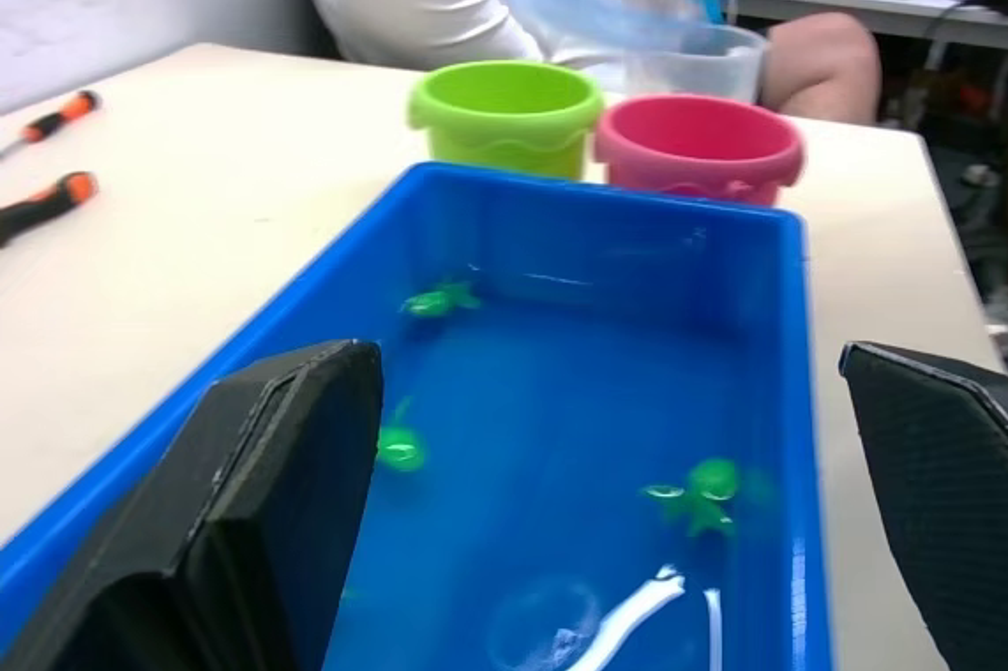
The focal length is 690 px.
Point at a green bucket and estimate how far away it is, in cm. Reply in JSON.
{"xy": [472, 126], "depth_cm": 36.3}
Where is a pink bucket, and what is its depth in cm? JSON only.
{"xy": [664, 131], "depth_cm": 41.7}
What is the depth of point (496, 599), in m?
0.223
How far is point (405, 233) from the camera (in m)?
0.325
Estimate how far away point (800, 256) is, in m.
0.280
